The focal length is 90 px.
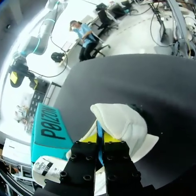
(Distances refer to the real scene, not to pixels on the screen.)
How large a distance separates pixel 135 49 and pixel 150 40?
0.372 metres

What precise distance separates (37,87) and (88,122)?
2.468 meters

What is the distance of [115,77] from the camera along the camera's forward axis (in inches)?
10.59

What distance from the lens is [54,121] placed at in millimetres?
383

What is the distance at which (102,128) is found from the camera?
110 millimetres

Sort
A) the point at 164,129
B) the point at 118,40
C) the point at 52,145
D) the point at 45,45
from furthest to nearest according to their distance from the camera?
1. the point at 118,40
2. the point at 45,45
3. the point at 52,145
4. the point at 164,129

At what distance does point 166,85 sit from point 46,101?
315.3 cm

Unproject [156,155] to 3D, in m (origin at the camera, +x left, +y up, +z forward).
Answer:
(-0.106, -0.105, 0.104)

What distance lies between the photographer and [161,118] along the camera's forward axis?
0.129 m

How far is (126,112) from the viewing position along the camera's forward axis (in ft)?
0.381

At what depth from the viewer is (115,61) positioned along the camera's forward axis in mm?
303

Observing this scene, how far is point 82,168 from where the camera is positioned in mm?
51

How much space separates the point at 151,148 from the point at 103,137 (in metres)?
0.092

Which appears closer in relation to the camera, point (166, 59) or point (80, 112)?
point (166, 59)

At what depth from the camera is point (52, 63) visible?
241.1cm

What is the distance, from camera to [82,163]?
5.6cm

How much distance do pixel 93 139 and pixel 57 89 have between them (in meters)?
2.998

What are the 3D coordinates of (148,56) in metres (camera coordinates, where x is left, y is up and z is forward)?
(-0.146, 0.123, 0.198)

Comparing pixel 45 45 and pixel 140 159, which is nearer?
pixel 140 159

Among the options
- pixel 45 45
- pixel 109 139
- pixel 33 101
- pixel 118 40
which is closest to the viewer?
pixel 109 139

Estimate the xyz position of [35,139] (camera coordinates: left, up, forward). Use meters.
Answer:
(0.204, -0.131, 0.200)

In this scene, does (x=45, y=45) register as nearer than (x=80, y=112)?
No

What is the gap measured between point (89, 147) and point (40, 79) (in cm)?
258.0
